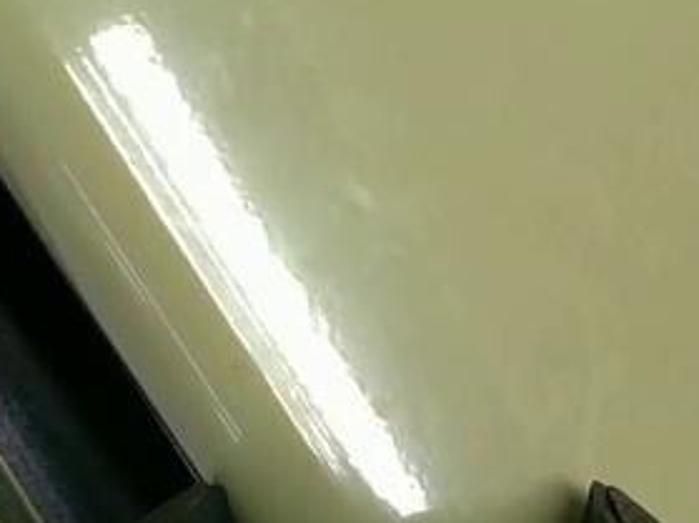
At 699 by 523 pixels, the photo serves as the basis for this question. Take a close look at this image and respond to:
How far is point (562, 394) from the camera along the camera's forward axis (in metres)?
0.15

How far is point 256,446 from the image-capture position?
139 mm

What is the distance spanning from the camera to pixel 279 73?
0.482ft

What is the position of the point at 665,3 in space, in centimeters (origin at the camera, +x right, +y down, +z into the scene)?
(5.1, -4.2, 16.2)

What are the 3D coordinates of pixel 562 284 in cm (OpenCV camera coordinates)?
(3.3, 0.4, 15.0)

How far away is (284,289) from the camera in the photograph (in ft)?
0.47

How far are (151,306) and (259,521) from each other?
34 mm

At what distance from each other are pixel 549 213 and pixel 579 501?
0.04 m

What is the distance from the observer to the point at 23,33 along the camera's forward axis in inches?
5.56

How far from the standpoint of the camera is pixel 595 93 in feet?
0.51

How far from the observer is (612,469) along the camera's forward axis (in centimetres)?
14.7

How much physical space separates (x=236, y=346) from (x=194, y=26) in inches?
1.78

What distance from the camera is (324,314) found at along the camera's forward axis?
142mm

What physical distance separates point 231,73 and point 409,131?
1.05 inches

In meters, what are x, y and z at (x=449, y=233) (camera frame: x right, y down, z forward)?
(0.015, -0.004, 0.148)

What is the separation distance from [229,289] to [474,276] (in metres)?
0.04

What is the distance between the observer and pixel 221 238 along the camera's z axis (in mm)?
141
